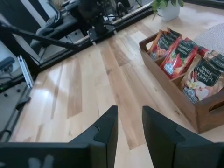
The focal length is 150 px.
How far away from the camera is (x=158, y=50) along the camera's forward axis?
0.34 metres

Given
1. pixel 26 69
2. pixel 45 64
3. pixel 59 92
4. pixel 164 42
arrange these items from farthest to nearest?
1. pixel 45 64
2. pixel 26 69
3. pixel 59 92
4. pixel 164 42

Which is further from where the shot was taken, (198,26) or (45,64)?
(45,64)

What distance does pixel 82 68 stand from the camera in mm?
561

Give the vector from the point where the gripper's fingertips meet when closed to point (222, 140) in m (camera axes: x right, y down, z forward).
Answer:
(0.139, 0.058, 0.093)

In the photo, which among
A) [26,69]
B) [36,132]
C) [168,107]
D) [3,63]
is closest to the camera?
[168,107]

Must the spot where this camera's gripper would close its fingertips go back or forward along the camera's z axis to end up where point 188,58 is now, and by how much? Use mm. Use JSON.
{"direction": "forward", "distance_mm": 147}

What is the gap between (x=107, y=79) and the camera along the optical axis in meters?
0.44

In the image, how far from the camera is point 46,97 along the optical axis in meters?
0.52

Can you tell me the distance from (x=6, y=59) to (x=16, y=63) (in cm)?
18.6

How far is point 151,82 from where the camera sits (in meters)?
0.35

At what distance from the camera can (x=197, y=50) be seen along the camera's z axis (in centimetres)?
24.9

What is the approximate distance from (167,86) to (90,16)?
489 mm

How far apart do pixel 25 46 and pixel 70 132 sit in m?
0.54

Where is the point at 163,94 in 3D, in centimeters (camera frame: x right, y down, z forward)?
(10.5, 2.1, 30.9)

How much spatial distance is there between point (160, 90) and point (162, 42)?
113 millimetres

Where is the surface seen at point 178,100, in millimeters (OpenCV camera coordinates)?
(110, 26, 245)

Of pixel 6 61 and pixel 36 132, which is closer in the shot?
pixel 36 132

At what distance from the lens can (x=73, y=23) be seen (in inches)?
39.89

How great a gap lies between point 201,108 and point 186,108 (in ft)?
0.12

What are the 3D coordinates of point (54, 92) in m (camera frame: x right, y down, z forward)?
(-0.194, 0.028, 0.521)

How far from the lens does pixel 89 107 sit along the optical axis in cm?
37.8

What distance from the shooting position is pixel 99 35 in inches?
26.97

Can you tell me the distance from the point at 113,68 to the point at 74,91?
5.40 inches

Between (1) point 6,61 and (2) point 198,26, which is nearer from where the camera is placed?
(2) point 198,26

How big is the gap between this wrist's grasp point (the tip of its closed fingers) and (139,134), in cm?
17.4

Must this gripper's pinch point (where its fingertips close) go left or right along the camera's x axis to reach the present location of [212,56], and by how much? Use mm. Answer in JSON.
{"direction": "right", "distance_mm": 143}
